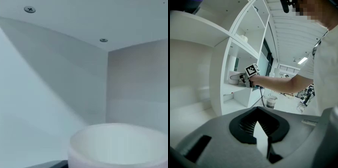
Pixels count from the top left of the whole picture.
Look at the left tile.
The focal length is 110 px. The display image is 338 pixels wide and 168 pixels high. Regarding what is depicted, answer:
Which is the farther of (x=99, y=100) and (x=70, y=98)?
(x=99, y=100)

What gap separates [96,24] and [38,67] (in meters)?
0.11

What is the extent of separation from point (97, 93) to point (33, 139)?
0.494 feet

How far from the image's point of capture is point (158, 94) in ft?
0.78

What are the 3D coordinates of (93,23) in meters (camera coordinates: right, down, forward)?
(0.010, -0.092, 0.172)

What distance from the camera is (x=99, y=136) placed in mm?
103

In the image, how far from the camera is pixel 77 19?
0.17 m

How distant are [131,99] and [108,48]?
154 millimetres

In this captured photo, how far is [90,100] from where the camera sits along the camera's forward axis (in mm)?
238

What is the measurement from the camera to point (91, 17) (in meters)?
0.16

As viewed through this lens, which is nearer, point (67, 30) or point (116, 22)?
point (116, 22)

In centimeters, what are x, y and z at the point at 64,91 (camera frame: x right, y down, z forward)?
(-3.5, 1.2, 20.7)

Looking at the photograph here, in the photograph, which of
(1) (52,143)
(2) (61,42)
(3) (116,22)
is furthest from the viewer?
(2) (61,42)

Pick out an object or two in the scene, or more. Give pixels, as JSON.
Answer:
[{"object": "white cup", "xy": [119, 154]}]

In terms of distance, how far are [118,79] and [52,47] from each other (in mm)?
222

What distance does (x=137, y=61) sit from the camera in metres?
0.30

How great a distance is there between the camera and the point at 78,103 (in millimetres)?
221

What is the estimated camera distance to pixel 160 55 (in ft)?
0.81
